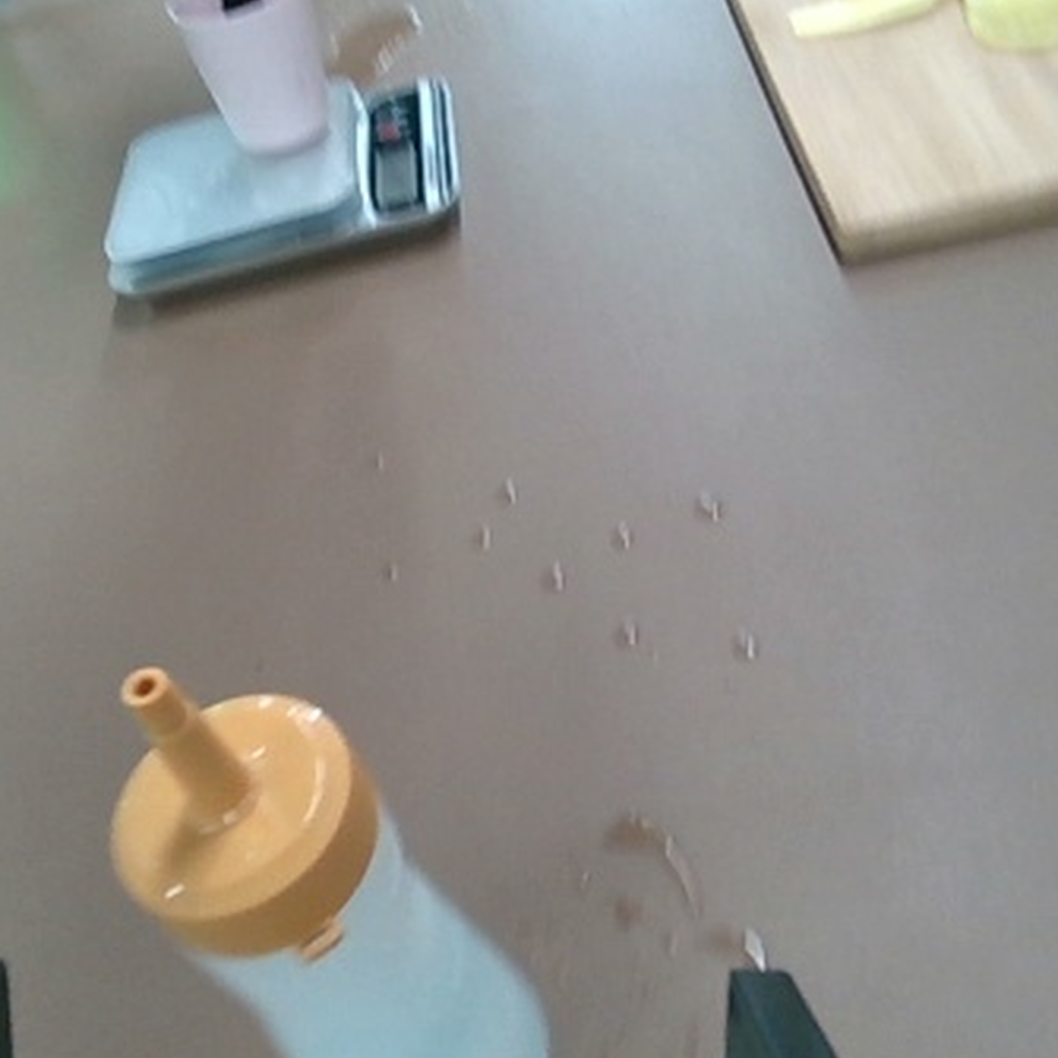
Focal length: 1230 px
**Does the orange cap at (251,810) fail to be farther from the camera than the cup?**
yes

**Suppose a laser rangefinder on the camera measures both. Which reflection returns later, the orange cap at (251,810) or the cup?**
the cup

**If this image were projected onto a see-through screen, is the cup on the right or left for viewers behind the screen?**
right

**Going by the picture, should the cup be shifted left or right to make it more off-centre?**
left

